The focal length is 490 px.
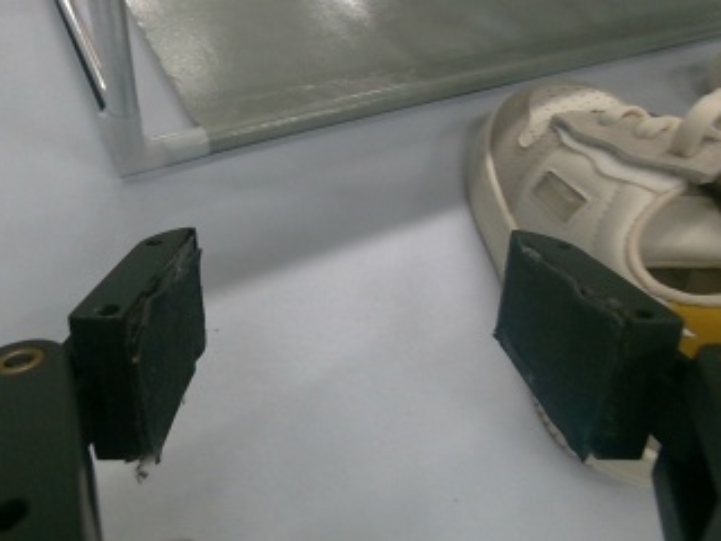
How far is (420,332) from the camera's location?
0.170 m

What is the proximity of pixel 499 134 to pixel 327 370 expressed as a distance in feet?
0.385

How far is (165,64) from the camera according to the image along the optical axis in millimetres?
216

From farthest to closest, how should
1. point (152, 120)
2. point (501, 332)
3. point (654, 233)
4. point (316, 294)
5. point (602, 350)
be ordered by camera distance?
1. point (152, 120)
2. point (316, 294)
3. point (654, 233)
4. point (501, 332)
5. point (602, 350)

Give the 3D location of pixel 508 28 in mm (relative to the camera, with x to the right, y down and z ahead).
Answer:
(88, -146, 301)

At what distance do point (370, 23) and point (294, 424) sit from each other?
0.737 ft

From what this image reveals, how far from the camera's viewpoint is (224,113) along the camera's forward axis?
0.206 m

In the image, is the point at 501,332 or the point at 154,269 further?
the point at 501,332

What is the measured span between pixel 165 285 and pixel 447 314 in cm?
11.5

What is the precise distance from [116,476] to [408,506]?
80 mm

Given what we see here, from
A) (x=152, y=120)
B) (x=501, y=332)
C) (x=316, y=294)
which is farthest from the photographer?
(x=152, y=120)

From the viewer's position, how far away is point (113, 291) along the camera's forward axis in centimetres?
7.4

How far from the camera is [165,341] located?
8.2 centimetres

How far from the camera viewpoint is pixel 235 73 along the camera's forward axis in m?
0.223

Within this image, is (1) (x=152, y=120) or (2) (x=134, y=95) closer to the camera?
(2) (x=134, y=95)

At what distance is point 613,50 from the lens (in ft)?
1.012

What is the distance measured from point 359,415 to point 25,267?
0.383ft

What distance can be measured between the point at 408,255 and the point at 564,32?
0.218m

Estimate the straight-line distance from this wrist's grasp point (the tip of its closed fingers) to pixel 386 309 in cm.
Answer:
6.8

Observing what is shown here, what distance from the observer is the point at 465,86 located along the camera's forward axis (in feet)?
0.836

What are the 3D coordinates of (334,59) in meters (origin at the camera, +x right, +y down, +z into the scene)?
(-0.014, -0.106, 0.246)

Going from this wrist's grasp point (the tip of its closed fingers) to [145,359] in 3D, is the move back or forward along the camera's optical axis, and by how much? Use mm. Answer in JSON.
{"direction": "back", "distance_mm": 34}

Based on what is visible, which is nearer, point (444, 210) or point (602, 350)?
point (602, 350)

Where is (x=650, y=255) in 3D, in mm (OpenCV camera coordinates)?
(84, -4, 148)

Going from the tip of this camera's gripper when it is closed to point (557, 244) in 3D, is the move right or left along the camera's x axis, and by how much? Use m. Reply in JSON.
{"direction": "right", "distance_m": 0.042}

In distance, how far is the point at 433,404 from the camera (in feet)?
0.513

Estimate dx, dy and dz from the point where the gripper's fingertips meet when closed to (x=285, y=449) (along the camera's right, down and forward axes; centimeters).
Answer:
(-1.8, 5.6, 3.1)
